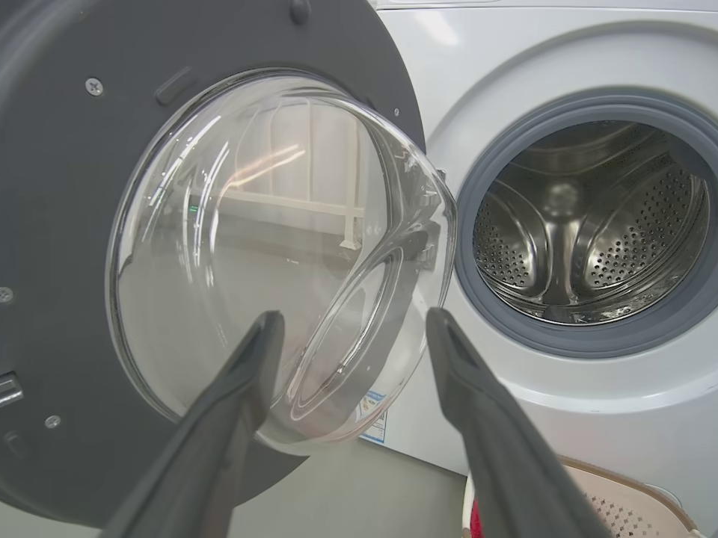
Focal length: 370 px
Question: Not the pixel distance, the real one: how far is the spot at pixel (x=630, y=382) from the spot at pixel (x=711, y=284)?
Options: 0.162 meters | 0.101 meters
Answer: 0.162 meters

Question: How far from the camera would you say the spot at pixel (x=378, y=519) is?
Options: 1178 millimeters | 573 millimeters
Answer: 573 millimeters

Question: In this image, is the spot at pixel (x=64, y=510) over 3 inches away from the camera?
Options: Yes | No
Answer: Yes

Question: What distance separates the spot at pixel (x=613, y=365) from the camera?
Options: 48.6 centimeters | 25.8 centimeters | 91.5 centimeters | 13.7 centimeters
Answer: 48.6 centimeters

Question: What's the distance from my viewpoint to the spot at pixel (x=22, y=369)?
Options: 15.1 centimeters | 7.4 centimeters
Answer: 15.1 centimeters

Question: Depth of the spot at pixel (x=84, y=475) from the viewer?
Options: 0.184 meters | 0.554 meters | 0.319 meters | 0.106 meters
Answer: 0.184 meters

